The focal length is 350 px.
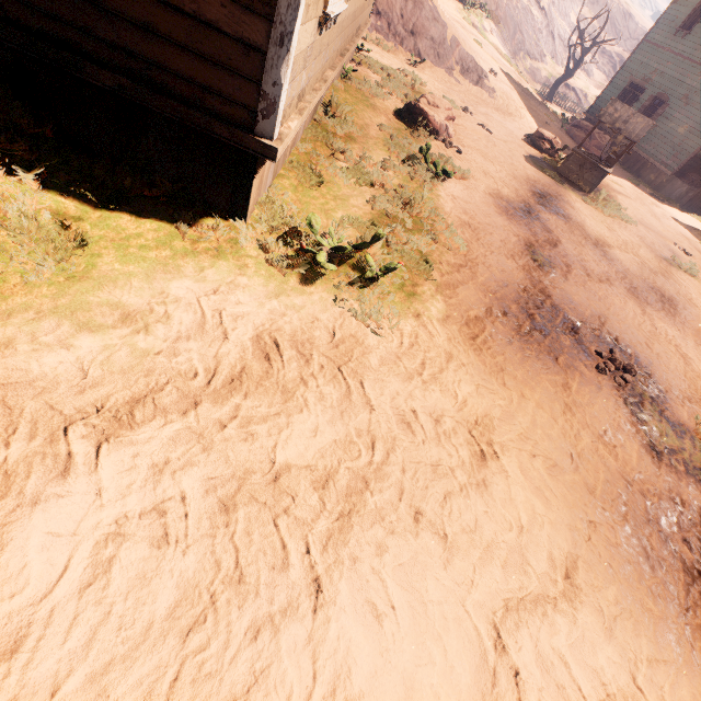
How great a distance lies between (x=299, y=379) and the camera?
9.84 ft

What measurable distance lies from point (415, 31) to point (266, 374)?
19.6 metres

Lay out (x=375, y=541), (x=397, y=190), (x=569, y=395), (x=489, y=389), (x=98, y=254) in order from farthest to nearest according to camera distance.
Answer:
(x=397, y=190) > (x=569, y=395) > (x=489, y=389) > (x=98, y=254) > (x=375, y=541)

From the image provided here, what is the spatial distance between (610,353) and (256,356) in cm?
541

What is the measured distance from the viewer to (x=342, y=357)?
3.34m

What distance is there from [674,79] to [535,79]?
20.6m

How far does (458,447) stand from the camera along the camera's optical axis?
3176 mm

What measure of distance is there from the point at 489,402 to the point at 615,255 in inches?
314

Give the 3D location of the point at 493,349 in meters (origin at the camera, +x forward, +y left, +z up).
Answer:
(4.36, -1.78, 0.01)

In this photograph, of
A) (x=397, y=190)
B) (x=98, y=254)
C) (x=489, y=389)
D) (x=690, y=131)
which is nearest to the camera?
(x=98, y=254)

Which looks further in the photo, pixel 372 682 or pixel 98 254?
pixel 98 254

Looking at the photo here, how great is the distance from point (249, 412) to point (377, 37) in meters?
18.8

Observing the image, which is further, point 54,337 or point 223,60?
point 223,60

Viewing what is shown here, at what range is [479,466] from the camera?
125 inches

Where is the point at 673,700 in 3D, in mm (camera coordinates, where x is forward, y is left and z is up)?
(2514, -2313, -2510)

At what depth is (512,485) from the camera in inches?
124

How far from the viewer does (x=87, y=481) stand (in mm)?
2037

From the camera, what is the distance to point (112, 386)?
240 centimetres

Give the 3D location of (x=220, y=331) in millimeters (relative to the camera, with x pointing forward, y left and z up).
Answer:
(3023, 1120, 165)

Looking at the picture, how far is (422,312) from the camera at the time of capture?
14.0 ft

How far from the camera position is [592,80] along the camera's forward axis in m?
46.1

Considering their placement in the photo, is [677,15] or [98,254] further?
[677,15]

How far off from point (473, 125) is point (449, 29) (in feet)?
26.8
